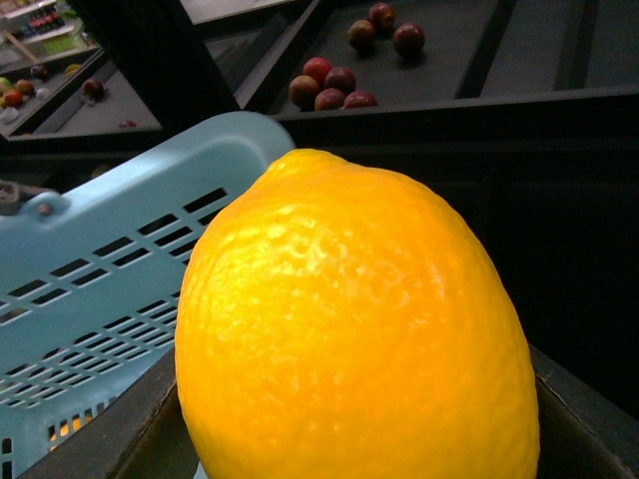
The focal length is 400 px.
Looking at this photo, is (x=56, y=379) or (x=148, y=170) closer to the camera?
(x=148, y=170)

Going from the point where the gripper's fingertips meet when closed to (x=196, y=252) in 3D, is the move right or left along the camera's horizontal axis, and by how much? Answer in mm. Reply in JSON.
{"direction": "left", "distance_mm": 31}

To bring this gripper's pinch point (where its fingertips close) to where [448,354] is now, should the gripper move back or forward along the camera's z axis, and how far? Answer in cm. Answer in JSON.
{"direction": "back", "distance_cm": 4.1}

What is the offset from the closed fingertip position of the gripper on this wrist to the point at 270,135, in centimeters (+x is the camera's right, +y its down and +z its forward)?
(-3.2, -7.5, 9.0)

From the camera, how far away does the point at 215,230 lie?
0.073 m

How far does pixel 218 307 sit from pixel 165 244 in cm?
18.7

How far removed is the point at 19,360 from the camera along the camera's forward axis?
27.7 centimetres

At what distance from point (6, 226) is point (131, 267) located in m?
0.066

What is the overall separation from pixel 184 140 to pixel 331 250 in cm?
16.8

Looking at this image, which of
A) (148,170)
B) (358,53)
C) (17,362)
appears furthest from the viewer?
(358,53)

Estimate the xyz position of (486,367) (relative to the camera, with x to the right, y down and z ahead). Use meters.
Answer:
(0.026, 0.019, 0.061)

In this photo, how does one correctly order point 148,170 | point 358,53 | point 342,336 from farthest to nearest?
point 358,53, point 148,170, point 342,336

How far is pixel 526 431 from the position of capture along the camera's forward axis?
0.063 m

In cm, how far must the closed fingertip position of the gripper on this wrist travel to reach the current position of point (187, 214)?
14.8

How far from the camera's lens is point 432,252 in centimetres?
6.4

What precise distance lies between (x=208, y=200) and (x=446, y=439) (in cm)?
19.2

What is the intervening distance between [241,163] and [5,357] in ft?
0.731

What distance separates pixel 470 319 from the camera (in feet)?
0.203

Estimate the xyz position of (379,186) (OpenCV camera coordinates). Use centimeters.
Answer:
(1.1, -1.0, 7.1)

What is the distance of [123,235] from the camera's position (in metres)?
0.215

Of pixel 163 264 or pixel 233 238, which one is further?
pixel 163 264

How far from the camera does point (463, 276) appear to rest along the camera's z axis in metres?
0.064

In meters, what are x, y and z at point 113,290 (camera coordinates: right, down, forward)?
(-0.130, 0.029, 0.250)

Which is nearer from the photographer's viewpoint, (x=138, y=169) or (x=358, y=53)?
(x=138, y=169)

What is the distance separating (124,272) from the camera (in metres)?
0.240

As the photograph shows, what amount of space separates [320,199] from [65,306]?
24.4cm

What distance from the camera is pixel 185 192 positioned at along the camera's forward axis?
0.682 feet
